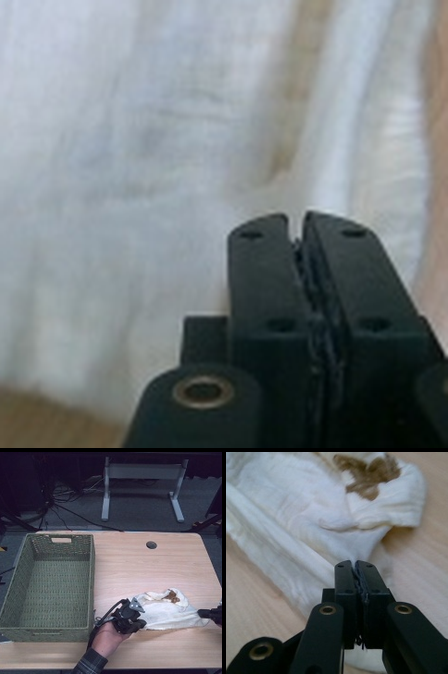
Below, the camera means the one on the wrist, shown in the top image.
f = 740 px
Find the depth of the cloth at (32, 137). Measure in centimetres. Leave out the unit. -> 16.3
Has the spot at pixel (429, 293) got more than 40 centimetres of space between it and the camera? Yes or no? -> No
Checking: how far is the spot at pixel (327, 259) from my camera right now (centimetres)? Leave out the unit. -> 9.7
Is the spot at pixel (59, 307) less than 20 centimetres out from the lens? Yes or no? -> Yes
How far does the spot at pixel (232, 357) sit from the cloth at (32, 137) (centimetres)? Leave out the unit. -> 9.9
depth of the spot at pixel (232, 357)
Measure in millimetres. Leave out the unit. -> 81
